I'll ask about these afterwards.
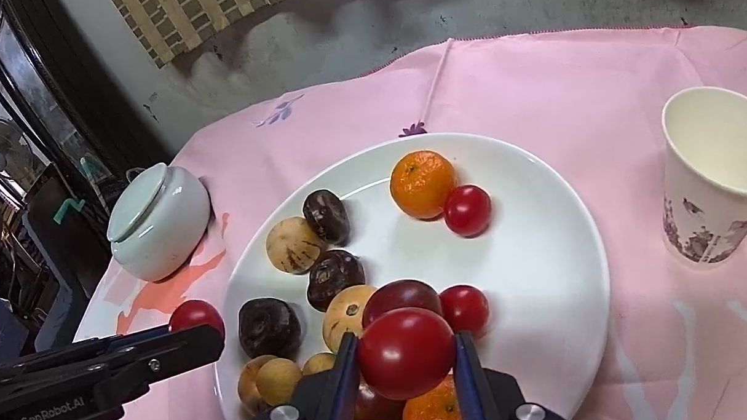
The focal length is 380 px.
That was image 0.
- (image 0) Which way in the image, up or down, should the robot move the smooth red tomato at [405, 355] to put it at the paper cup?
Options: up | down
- up
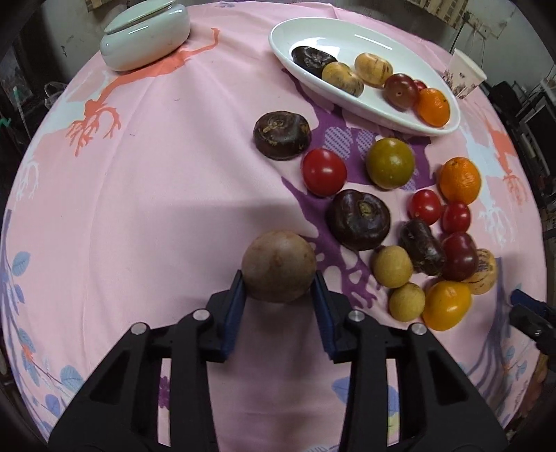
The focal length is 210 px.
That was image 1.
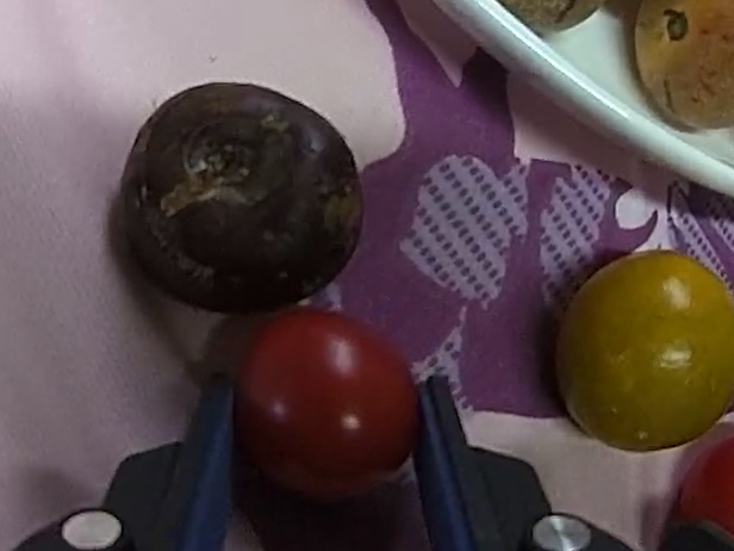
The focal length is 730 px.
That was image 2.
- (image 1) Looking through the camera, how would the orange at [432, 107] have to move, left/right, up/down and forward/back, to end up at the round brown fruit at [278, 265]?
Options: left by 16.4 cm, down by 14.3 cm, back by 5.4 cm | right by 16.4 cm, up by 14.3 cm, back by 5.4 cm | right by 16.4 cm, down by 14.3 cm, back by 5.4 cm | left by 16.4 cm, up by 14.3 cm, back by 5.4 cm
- left by 16.4 cm, down by 14.3 cm, back by 5.4 cm
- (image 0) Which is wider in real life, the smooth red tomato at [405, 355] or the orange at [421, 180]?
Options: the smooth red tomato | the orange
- the orange
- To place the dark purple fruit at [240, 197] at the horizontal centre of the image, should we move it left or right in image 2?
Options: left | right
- right
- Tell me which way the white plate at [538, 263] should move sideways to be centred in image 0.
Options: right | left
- left
